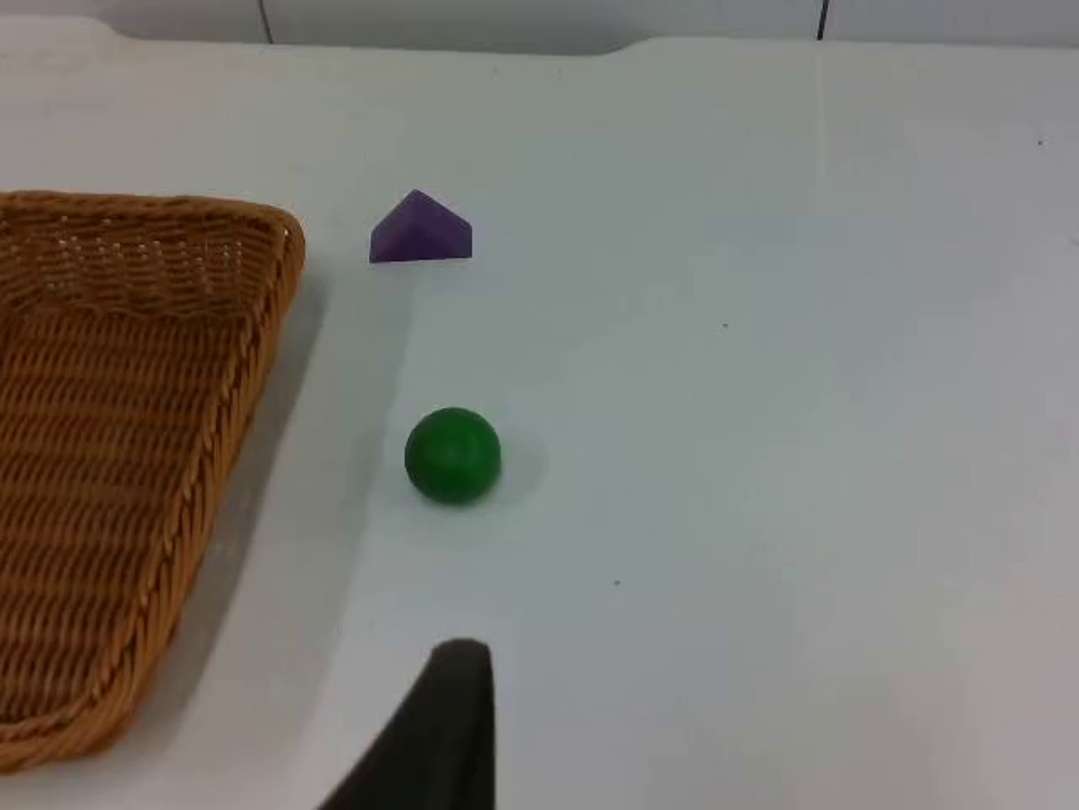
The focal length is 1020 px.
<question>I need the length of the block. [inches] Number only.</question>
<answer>2.2</answer>
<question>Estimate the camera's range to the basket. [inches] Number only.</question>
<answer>20.0</answer>
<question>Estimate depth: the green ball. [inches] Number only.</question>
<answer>17.6</answer>
